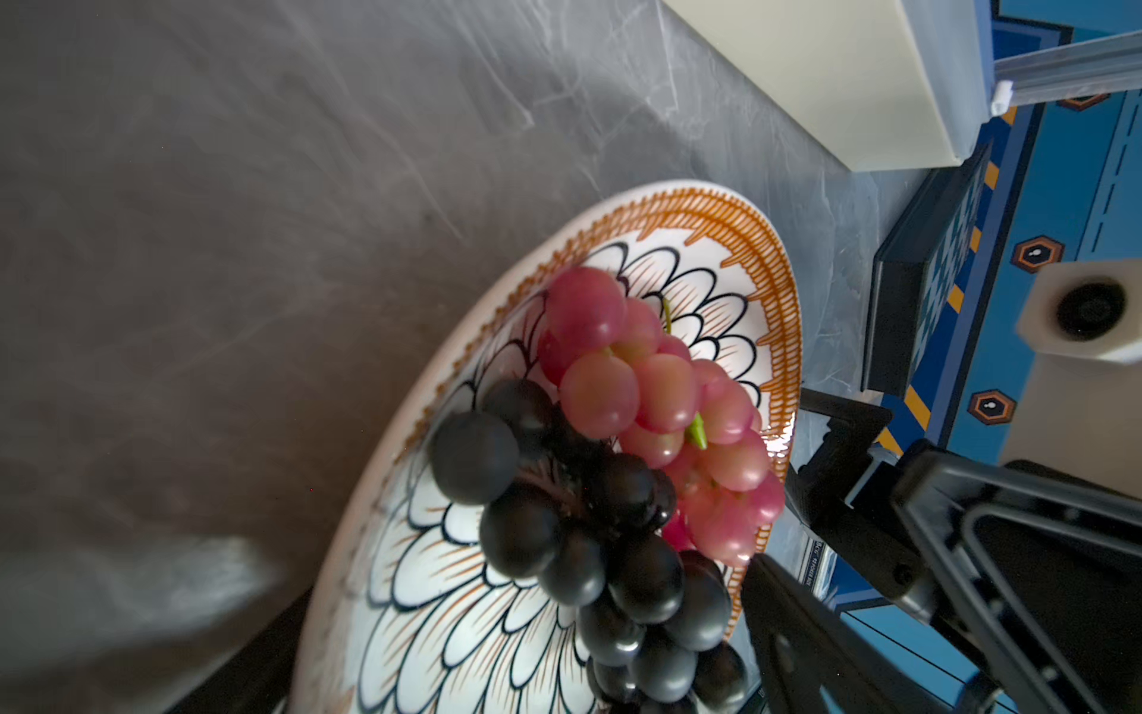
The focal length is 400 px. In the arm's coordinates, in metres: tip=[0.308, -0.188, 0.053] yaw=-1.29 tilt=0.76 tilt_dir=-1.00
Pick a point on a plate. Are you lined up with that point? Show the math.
Plate: pixel (426, 633)
Spot straight below the gripper: (478, 504)
Offset right in the image ~ -0.026 m
Offset up in the image ~ -0.010 m
Image right, in the arm's axes = (cos(yaw), sin(yaw)) = (cos(-1.29), sin(-1.29)) = (0.277, -0.961)
Image up, in the arm's axes = (-sin(yaw), cos(yaw)) = (0.961, 0.277)
Move = offset right * image right + offset up * image up = -0.026 * (0.277, -0.961) + (-0.010) * (0.961, 0.277) = (-0.017, 0.022) m
Target = tip + move = (0.308, -0.188) + (-0.017, 0.022) = (0.291, -0.166) m
Distance to move = sqrt((-0.017)**2 + 0.022**2) = 0.028 m
Lined up (within 0.02 m)? 0.028 >= 0.02, so no
